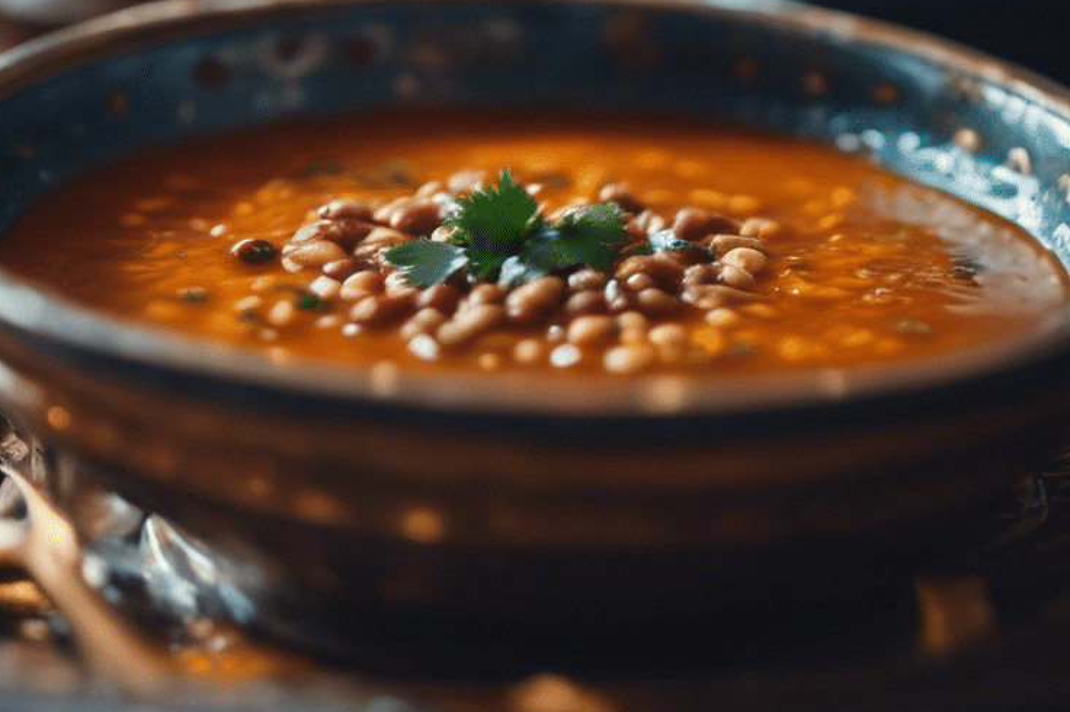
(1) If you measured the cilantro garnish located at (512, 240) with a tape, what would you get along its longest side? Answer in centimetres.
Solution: 3.5 centimeters
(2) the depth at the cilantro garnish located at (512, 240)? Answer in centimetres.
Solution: 37.8 centimeters
